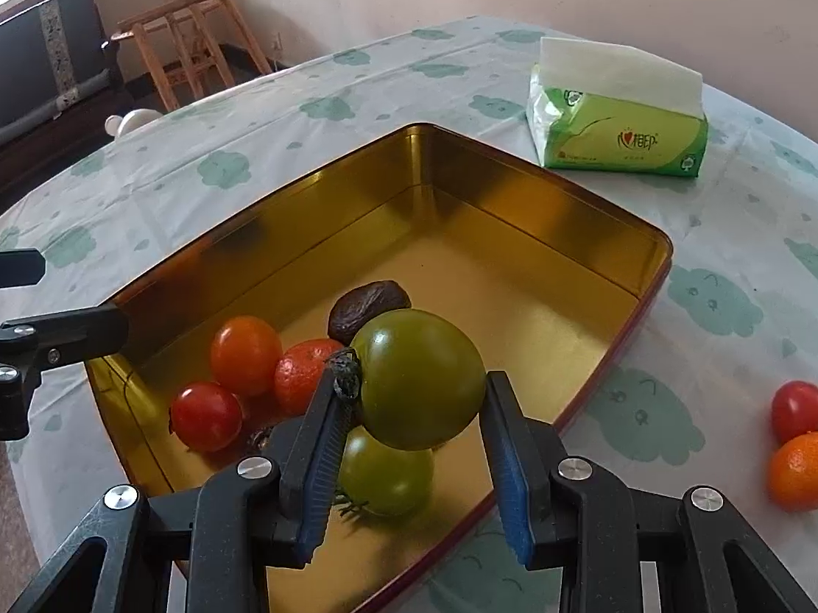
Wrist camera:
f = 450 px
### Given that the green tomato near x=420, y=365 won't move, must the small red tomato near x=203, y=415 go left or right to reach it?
Right

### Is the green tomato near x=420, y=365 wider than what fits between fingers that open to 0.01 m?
Yes

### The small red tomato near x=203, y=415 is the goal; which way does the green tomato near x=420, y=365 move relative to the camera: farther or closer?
Farther

